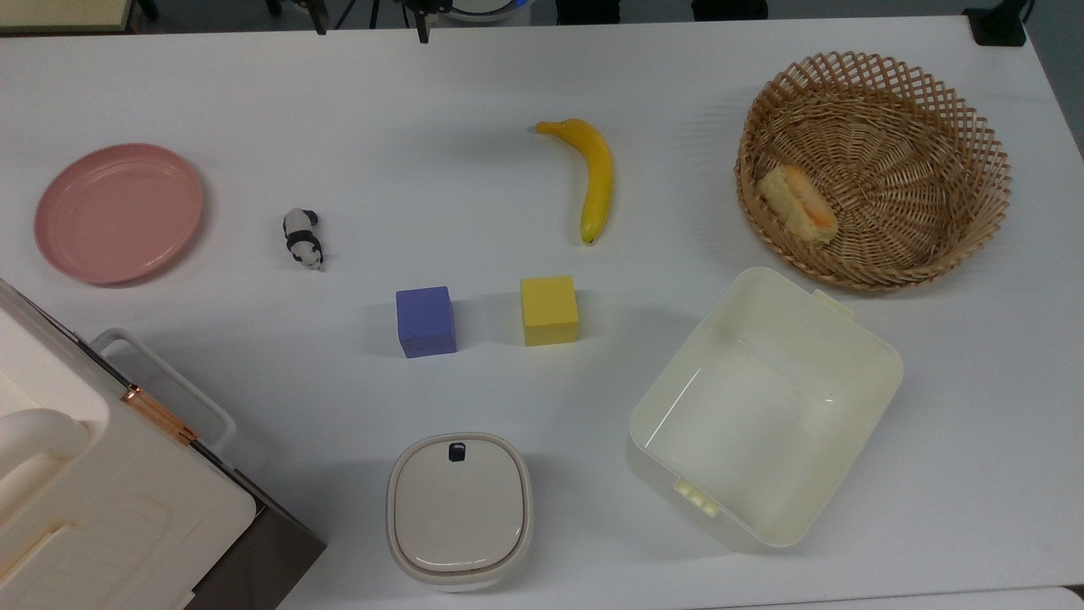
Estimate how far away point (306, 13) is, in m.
0.661
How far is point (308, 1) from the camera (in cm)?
63.9
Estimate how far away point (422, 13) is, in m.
0.639
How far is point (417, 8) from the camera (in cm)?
63.5
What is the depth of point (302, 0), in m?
0.638
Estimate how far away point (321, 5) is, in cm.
66.2
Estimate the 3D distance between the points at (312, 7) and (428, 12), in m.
0.101
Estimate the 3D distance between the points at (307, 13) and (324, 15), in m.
0.018
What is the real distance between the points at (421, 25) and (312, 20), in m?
0.100
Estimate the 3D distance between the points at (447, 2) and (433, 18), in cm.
4.0
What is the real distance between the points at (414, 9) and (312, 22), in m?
0.103
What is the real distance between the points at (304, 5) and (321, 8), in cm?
2.2
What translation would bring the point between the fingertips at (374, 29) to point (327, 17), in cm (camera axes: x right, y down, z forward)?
-4.2, -1.0, -0.2
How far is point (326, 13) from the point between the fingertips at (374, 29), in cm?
4.4
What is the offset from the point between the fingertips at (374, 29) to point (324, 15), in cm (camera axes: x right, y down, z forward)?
-4.3, -0.9, -0.9
